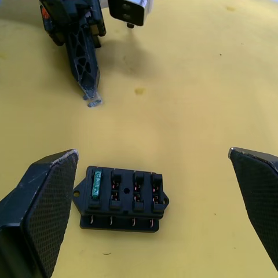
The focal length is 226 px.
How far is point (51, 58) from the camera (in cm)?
24.8
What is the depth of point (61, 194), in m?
0.082
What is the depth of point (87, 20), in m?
0.239
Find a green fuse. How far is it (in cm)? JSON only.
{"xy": [98, 185], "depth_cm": 16.3}
